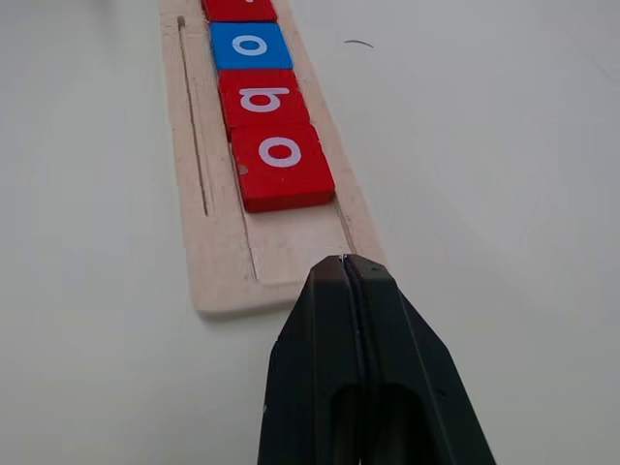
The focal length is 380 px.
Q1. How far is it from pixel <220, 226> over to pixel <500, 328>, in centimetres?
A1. 9.2

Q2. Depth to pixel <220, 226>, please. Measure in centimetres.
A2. 11.7

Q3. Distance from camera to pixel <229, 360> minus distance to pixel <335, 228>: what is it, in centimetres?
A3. -2.6

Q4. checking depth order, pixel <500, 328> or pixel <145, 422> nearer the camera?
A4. pixel <145, 422>

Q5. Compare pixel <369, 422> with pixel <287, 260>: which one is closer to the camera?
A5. pixel <369, 422>

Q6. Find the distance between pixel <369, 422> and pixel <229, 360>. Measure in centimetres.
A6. 4.9

